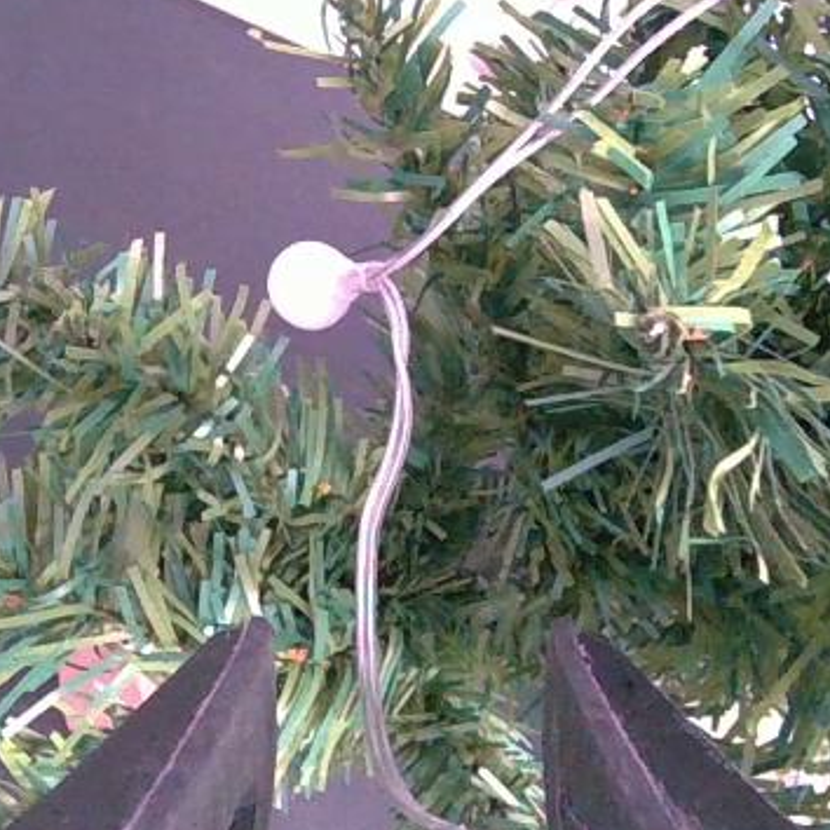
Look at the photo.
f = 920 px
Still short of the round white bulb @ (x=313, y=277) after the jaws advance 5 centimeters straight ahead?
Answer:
yes
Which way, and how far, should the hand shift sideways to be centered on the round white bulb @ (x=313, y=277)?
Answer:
2.1 centimeters left
